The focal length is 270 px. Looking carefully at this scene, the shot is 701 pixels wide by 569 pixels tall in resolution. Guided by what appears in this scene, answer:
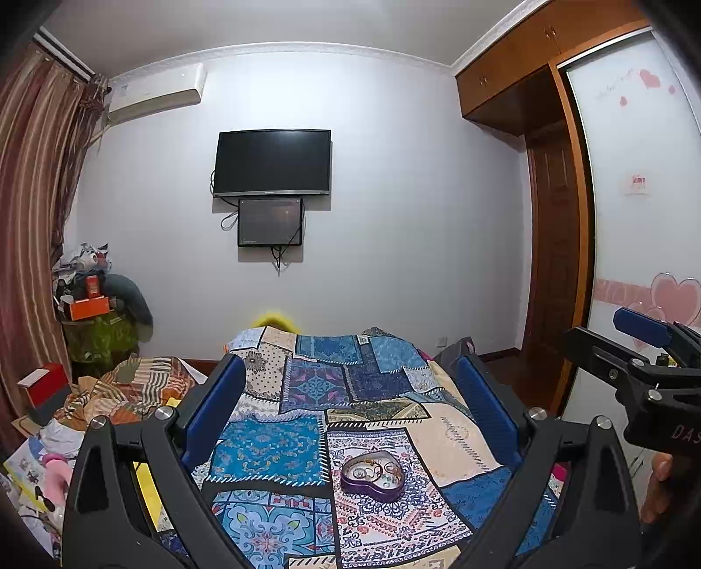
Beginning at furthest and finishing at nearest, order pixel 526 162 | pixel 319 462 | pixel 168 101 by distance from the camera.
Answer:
pixel 526 162, pixel 168 101, pixel 319 462

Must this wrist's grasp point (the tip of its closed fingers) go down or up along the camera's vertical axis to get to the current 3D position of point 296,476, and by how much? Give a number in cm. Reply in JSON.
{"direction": "down", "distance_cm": 29.7}

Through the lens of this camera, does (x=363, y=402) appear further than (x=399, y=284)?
No

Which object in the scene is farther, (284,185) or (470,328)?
(470,328)

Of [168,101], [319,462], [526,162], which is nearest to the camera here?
[319,462]

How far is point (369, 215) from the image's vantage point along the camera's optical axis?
170.9 cm

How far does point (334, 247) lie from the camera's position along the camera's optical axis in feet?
5.544

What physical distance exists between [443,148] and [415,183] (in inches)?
15.70

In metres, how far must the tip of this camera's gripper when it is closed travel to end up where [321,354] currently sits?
0.913

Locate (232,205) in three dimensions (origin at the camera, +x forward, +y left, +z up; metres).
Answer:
(1.533, 0.747, 0.480)

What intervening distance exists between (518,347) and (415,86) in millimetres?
2396

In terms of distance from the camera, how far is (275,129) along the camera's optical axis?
144.8cm

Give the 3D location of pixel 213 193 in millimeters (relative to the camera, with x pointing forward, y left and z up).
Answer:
(1427, 841, 539)

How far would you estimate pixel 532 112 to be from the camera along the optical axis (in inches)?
53.55

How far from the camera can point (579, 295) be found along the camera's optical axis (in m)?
0.922

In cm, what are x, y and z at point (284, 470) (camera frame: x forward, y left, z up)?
(37.4, 11.7, -32.7)

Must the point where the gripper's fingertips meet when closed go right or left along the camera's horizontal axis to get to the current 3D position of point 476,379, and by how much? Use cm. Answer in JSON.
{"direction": "right", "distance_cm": 5.1}

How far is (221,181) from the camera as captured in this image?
1.419 m

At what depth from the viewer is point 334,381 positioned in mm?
811

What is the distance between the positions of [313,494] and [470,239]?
1.939 m

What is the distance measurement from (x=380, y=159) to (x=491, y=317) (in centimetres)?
152.0

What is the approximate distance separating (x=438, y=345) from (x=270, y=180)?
5.404ft

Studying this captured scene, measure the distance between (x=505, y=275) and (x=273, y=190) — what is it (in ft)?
6.182

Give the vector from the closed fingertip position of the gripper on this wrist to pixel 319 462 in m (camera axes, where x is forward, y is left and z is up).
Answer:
(0.268, 0.057, -0.286)

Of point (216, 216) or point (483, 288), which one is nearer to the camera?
point (216, 216)

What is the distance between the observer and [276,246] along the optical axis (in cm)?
156.4

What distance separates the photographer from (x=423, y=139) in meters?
1.716
